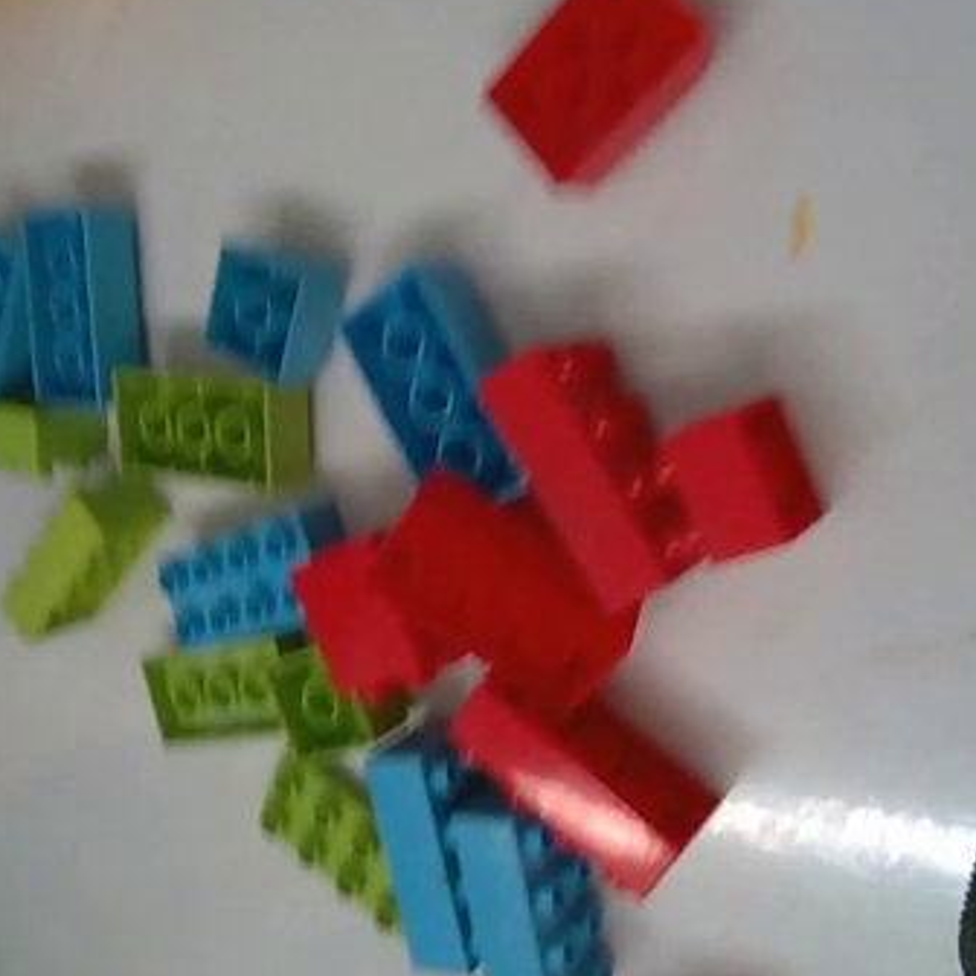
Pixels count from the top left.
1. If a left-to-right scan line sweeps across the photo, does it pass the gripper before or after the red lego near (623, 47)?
before
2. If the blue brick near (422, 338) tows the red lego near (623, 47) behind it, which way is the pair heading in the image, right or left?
left
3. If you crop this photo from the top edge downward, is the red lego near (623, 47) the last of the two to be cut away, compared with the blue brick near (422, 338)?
no
